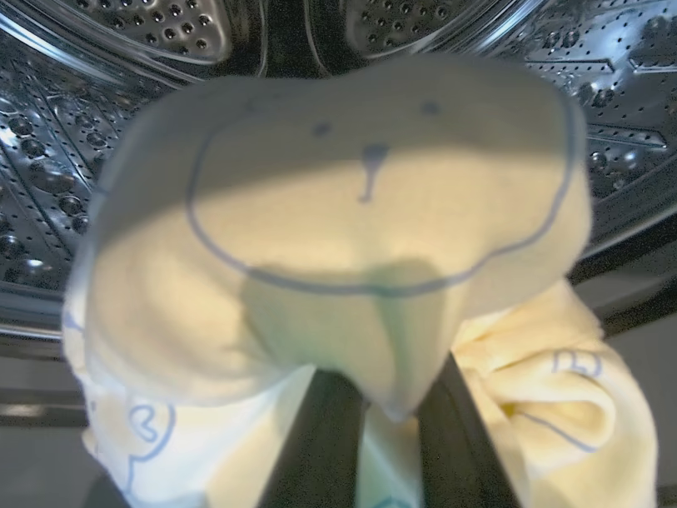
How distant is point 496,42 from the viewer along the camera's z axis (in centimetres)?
26.6

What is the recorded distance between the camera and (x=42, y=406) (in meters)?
0.144

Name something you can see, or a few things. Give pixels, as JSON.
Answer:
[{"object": "drum", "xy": [26, 156]}, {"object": "yellow garment", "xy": [358, 221]}]

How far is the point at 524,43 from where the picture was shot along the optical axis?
0.252 metres

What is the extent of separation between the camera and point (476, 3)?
0.873ft

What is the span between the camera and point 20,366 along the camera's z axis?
0.149 metres

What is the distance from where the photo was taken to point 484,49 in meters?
0.272

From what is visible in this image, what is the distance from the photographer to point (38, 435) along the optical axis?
0.454ft
